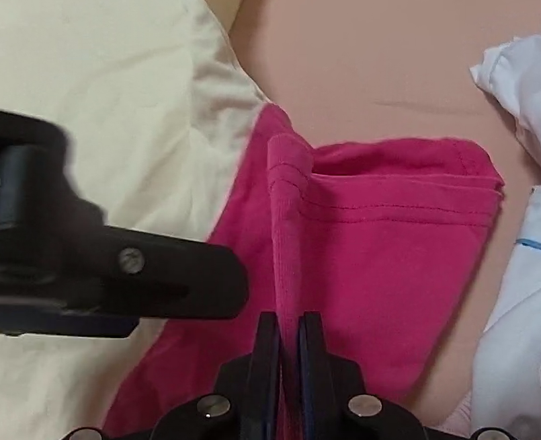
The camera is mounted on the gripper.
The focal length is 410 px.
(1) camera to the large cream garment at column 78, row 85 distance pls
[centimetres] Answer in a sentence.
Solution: It's 30.3 centimeters away.
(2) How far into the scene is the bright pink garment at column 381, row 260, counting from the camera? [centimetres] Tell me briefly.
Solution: Roughly 18.0 centimeters.
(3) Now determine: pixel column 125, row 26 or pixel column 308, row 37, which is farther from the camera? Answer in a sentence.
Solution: It would be pixel column 125, row 26.
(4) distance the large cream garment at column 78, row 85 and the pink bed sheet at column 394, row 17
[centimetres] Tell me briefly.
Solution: Somewhere around 25.5 centimeters.
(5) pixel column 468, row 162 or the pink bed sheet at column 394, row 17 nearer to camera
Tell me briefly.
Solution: Pixel column 468, row 162, by the look of it.
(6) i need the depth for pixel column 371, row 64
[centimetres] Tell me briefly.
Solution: Roughly 25.7 centimeters from the viewpoint.
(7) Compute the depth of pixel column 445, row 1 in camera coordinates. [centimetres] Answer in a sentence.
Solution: I'd estimate 27.5 centimeters.
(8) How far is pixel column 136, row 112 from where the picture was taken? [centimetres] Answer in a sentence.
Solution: I'd estimate 27.1 centimeters.
